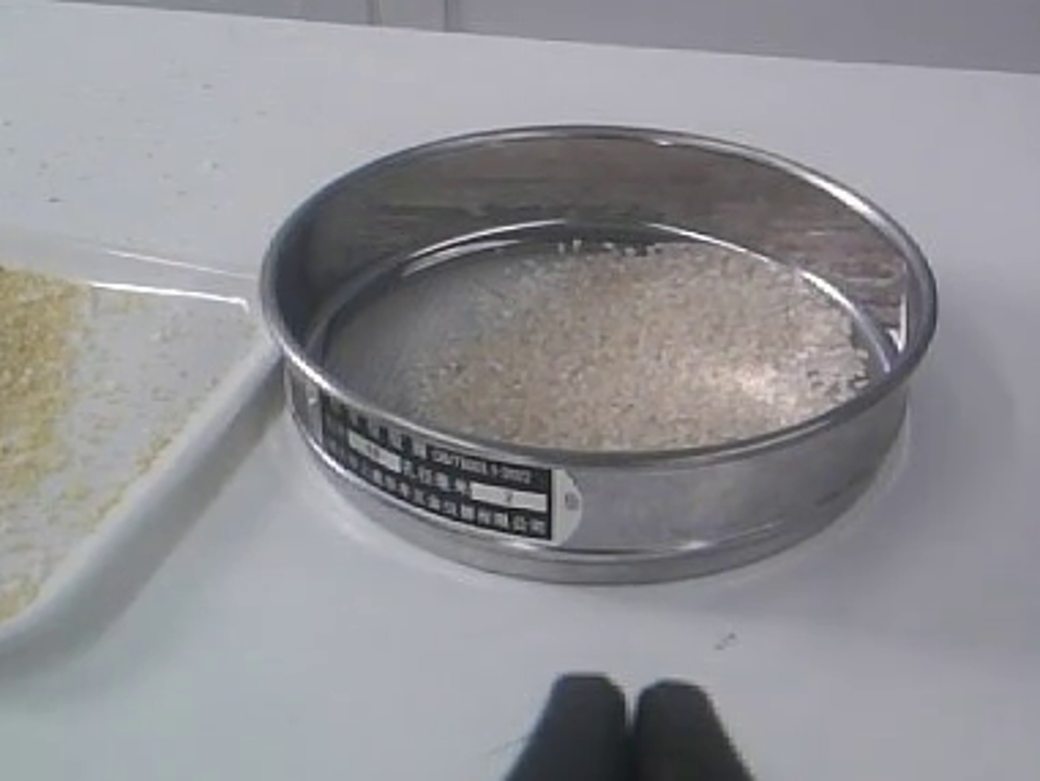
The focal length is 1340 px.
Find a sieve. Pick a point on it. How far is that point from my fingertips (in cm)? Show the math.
Where the fingertips would meet: pixel (623, 776), depth ≈ 12.0 cm
Sieve: pixel (388, 268), depth ≈ 48.0 cm
Forward = object depth − fingertip depth = 48.0 − 12.0 = 36.0 cm
Right of the fingertips ≈ -8.5 cm
Down from the fingertips ≈ -8.5 cm
Total distance = √(forward² + right² + down²) = √(36.0² + (-8.5)² + (-8.5)²) = 38.0 cm
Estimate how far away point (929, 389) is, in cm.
45.0
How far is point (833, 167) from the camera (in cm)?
58.5
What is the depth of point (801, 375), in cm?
43.8
